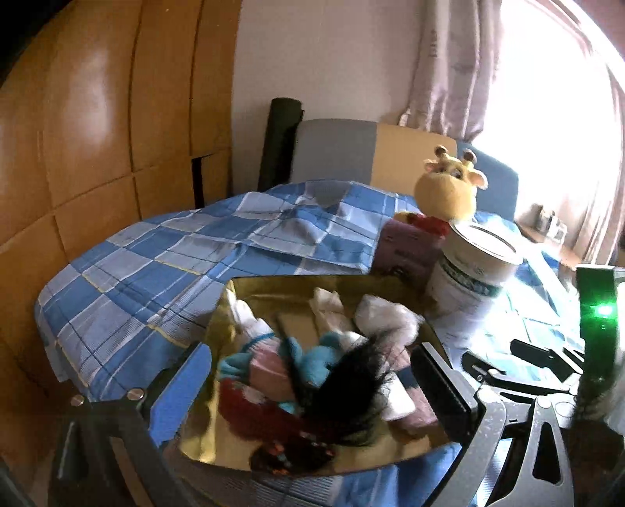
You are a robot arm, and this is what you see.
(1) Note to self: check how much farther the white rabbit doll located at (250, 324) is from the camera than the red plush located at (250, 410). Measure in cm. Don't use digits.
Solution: nine centimetres
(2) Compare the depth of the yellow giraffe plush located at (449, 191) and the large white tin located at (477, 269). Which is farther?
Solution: the yellow giraffe plush
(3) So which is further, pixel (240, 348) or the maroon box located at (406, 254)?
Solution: the maroon box located at (406, 254)
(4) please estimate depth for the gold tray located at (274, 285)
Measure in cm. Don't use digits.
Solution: thirty-eight centimetres
